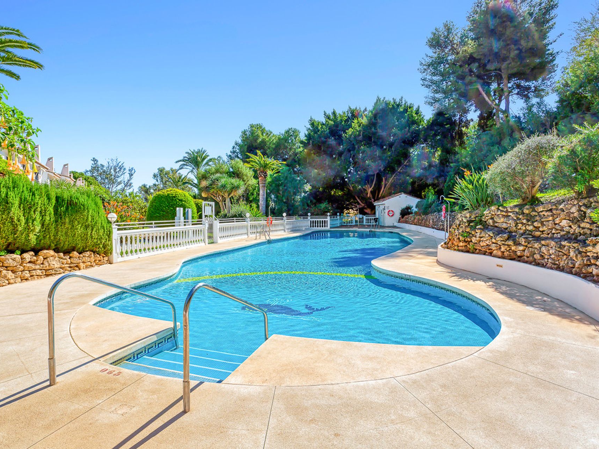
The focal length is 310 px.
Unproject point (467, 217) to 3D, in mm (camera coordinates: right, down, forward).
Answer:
(4674, -194, 8849)

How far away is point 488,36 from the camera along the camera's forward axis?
22844mm

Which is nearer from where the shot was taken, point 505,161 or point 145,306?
point 145,306

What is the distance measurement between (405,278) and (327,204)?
26.2 meters

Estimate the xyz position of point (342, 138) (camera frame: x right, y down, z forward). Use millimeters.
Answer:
(4630, -9345, 33796)

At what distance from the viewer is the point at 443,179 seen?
30672 millimetres

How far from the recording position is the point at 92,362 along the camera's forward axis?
3.00 m

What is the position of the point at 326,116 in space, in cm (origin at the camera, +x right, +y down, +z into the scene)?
(293, -1213, 3481)

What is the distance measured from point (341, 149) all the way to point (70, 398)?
108 feet

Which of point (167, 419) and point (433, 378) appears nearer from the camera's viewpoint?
point (167, 419)

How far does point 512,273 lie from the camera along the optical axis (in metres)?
6.77

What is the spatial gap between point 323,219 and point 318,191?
22.6 ft

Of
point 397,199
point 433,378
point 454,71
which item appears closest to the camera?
point 433,378

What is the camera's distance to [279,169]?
33.0 m

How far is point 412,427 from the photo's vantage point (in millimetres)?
2122

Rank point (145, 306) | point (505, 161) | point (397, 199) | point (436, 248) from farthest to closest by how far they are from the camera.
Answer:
point (397, 199) → point (436, 248) → point (505, 161) → point (145, 306)

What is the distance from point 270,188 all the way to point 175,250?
20.4 metres

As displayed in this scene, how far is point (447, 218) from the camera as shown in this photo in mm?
17419

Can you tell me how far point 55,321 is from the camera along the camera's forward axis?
407cm

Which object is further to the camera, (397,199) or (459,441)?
(397,199)

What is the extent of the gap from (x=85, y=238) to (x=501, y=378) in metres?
9.23

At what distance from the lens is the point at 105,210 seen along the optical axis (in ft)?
48.8

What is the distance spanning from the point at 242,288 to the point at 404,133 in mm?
28982
